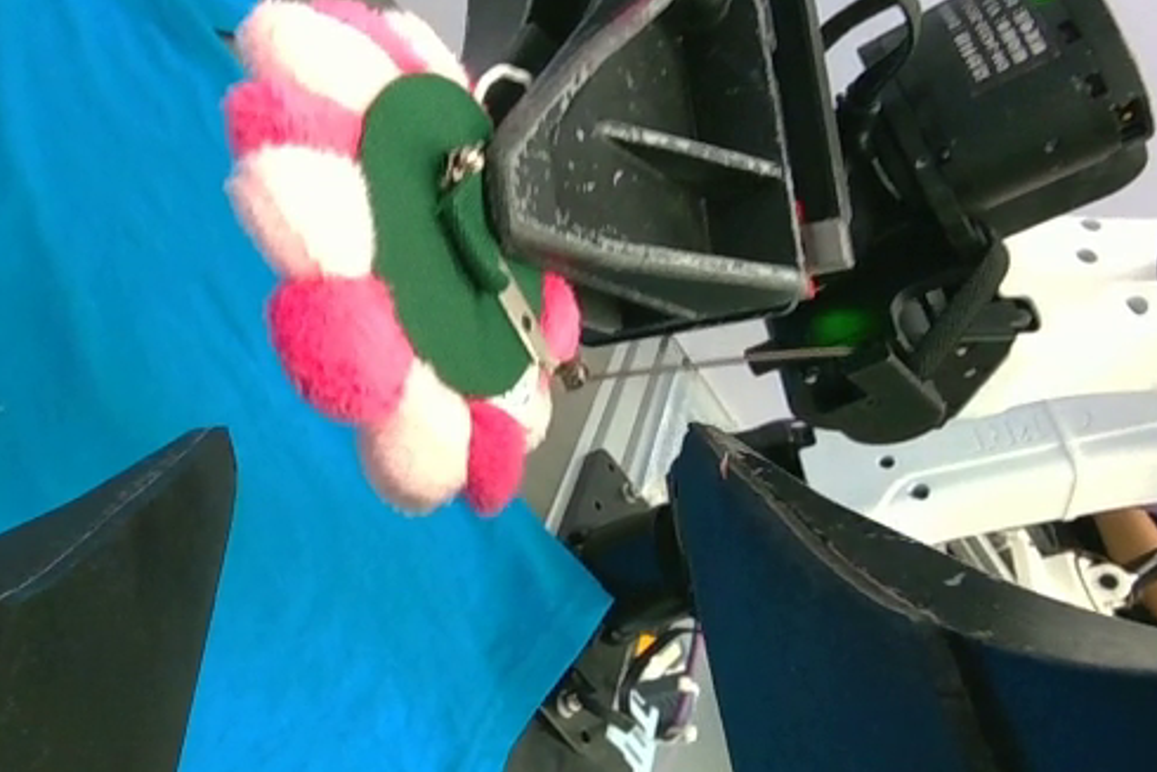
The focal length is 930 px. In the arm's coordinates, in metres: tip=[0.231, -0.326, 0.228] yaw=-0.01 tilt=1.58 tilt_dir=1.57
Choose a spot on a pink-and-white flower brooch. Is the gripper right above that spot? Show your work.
Pink-and-white flower brooch: pixel (362, 329)
Going straight down, the gripper lands at: (450, 448)
Error right in the image ≈ -0.044 m
Error up in the image ≈ -0.020 m (as if seen from straight overhead; perspective puts the point's pixel above the landing spot)
Image right, in the arm's axes = (cos(yaw), sin(yaw)) = (cos(-0.01), sin(-0.01)) = (1.000, -0.010)
Image up, in the arm's axes = (-sin(yaw), cos(yaw)) = (0.010, 1.000)
Move = error right * image right + error up * image up = -0.044 * (1.000, -0.010) + (-0.020) * (0.010, 1.000) = (-0.044, -0.020) m
New position = tip + move = (0.231, -0.326) + (-0.044, -0.020) = (0.187, -0.346) m
Distance to move = sqrt((-0.044)^2 + (-0.020)^2) = 0.048 m
Lined up (within 0.02 m)? 0.048 >= 0.02, so no
